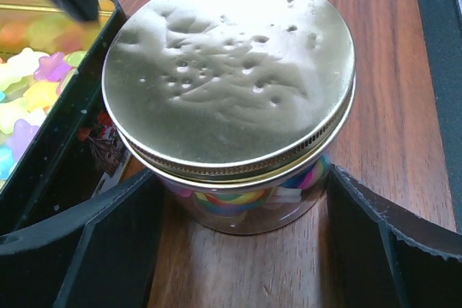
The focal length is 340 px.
For alignment with the black rail located at (453, 81), what lateral step should the arm take? -> 11.9 centimetres to the right.
Along the gripper's forward direction, how far do the fingertips have left to the black rail located at (453, 81)? -> 6.5 centimetres.
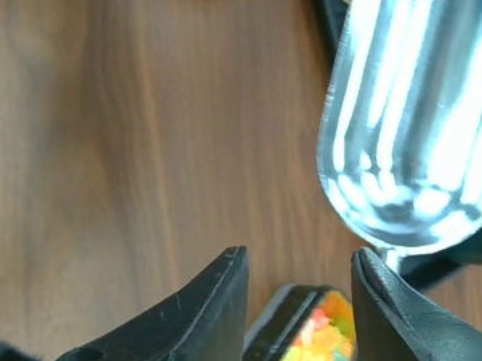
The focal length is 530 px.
For alignment with the scoop located at (427, 106), what lateral step should the arm take? -> 4.1 centimetres to the right.
Along the gripper's forward direction, how far do the fingertips have left to the scoop located at (427, 106)? -> 4.7 centimetres.
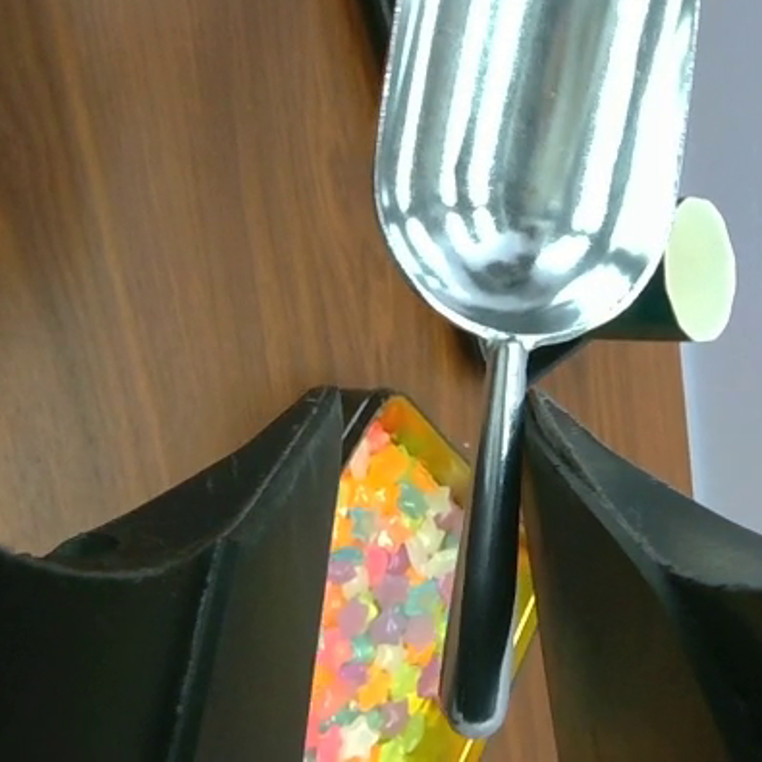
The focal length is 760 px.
For alignment with the gold tin located at (400, 610), what lateral step should the arm take? -> 1.6 centimetres to the left.
Along the gripper's forward direction, how far do the fingertips have left to the gold tin located at (400, 610)? -> 5.3 centimetres.
